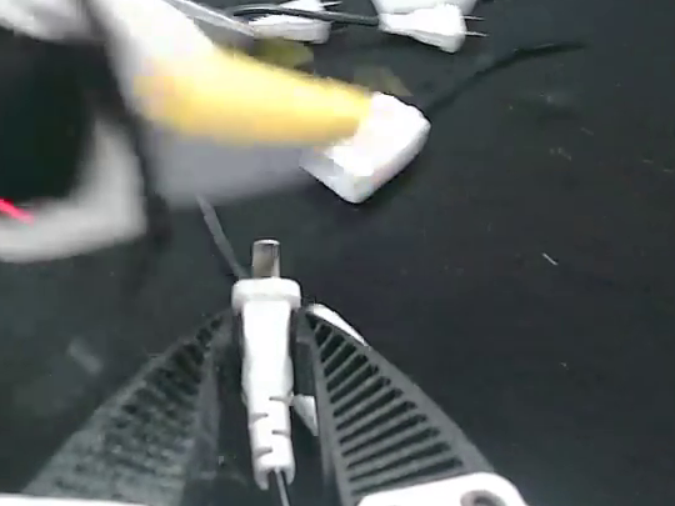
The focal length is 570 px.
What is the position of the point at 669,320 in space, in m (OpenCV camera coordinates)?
(0.129, 0.026, 0.229)

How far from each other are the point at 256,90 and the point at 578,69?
25.0 cm

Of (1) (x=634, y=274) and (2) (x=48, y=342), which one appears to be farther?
(1) (x=634, y=274)

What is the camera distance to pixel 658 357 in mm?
221

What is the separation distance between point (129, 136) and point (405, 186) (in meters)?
0.16

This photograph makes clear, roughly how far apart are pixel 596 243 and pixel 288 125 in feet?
0.62

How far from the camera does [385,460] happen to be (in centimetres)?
8.6

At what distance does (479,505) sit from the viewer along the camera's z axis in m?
0.08

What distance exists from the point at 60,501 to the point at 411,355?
14.9 cm

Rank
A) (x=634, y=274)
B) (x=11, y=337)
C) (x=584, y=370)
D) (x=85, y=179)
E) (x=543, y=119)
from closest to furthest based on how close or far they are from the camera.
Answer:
(x=85, y=179) → (x=11, y=337) → (x=584, y=370) → (x=634, y=274) → (x=543, y=119)

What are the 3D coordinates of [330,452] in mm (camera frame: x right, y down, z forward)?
(-1, 31, 88)

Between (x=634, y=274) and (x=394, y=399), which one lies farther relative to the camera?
(x=634, y=274)

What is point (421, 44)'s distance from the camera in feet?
0.93

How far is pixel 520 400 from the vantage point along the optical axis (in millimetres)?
205

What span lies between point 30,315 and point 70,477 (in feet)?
0.45

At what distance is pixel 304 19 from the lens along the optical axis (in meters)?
0.27

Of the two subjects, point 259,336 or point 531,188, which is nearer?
point 259,336

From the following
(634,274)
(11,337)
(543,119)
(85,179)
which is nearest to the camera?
(85,179)

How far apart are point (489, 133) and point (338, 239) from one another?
94 millimetres

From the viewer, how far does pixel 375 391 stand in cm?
10.0

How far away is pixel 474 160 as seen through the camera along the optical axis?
25.4 cm

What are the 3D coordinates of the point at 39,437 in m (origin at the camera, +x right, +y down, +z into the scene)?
(-0.096, 0.059, 0.179)

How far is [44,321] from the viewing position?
19.6 cm
